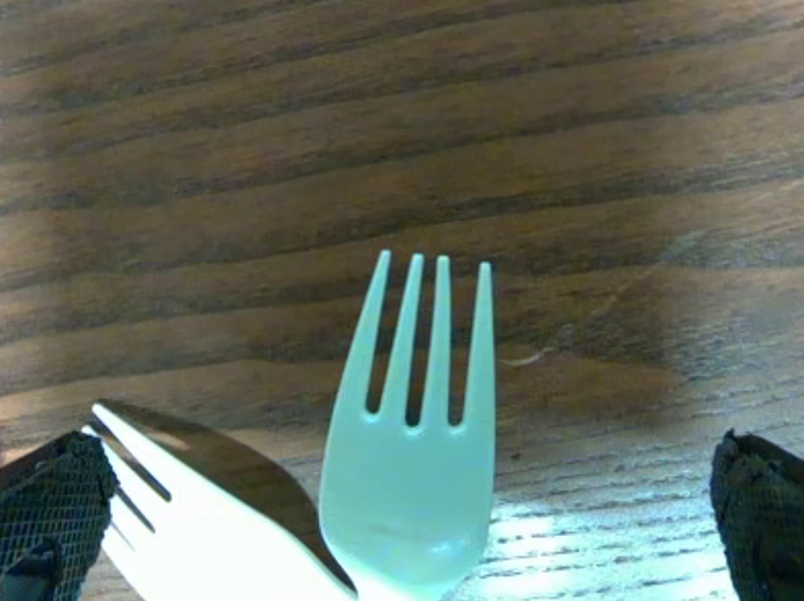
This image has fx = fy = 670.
* **the fork near (406, 495) depth estimate:** 11 cm
